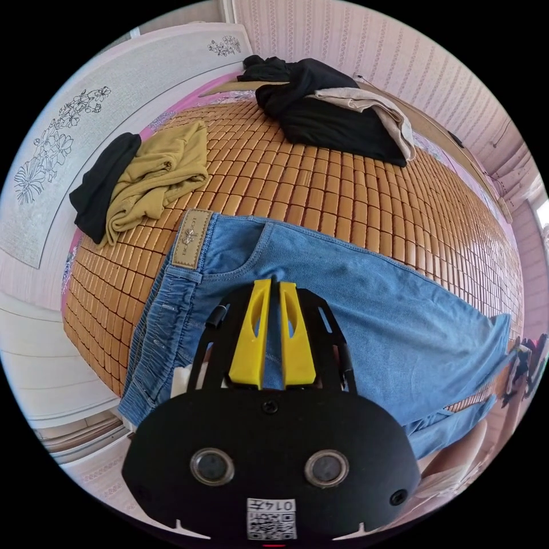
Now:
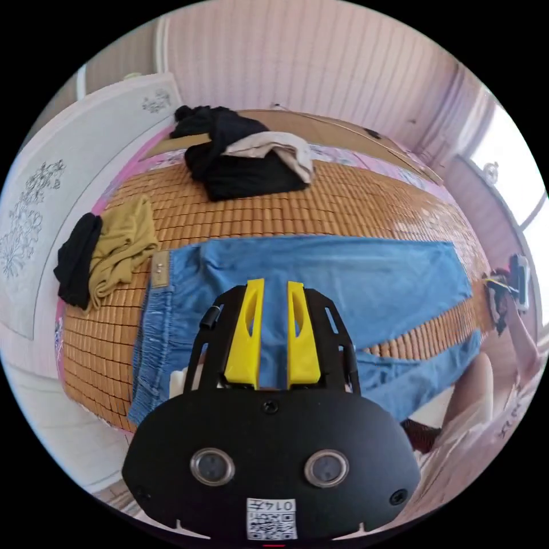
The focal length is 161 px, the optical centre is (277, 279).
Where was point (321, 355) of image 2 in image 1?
on the gripper
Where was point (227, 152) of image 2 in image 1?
[316, 95]
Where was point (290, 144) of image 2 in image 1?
[396, 110]
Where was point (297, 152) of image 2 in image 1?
[402, 122]
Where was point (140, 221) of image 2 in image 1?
[190, 147]
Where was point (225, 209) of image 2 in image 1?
[305, 154]
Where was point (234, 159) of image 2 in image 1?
[324, 104]
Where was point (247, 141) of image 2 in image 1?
[342, 91]
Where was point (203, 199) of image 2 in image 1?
[277, 138]
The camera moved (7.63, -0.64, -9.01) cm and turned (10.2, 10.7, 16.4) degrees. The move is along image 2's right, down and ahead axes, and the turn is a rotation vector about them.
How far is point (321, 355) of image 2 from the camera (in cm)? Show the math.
In image 1: it moves with the camera, so can't triangulate
Depth ≈ 6.9 cm
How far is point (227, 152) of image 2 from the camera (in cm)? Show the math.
In image 1: (316, 95)
Lens distortion: too large to triangulate
Depth ≈ 37.3 cm
